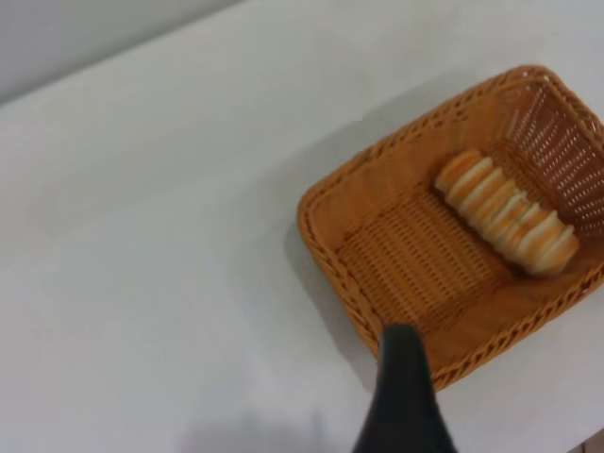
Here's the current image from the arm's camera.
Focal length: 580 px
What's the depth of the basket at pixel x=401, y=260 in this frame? approx. 58.2 cm
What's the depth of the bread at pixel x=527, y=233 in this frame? approx. 54.8 cm
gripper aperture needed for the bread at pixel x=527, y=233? approx. 5.8 cm
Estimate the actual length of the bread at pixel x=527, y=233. approx. 14.6 cm
